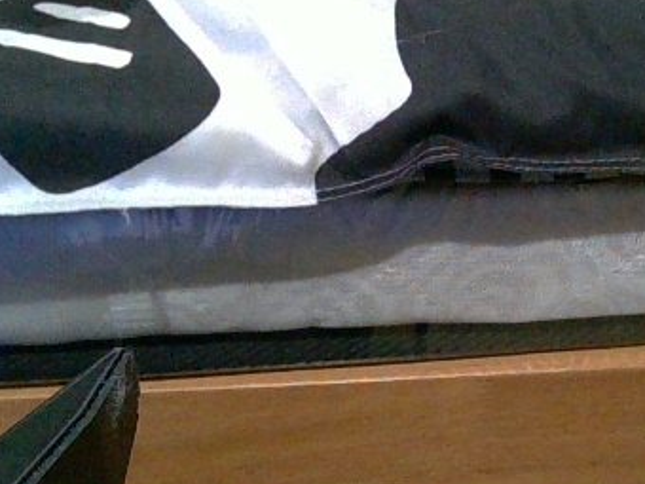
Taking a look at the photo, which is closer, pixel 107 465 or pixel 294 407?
pixel 107 465

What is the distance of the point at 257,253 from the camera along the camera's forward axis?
9.74 inches

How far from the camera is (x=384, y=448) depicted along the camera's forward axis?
277mm

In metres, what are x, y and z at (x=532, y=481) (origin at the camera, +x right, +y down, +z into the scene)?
(0.080, 0.091, 0.286)

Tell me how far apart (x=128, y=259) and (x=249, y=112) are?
66 millimetres

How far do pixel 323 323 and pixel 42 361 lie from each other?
0.10 m

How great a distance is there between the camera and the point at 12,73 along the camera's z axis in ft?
0.71

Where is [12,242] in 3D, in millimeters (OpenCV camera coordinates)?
(-97, 0, 245)

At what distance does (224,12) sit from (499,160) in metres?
0.10

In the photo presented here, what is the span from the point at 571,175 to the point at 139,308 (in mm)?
149

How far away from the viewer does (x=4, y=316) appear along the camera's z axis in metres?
0.26

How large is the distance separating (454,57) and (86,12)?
0.12 m

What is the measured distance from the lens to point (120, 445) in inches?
3.84

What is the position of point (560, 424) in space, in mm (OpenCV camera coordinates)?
(87, 67, 273)

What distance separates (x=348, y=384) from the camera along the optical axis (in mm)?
262

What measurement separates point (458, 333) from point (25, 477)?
0.21 m

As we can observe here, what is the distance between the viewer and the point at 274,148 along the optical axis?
8.53 inches

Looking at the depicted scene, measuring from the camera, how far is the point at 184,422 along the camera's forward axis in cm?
26.6

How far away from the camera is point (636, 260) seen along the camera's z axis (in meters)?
0.26

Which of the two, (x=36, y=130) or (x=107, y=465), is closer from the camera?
(x=107, y=465)
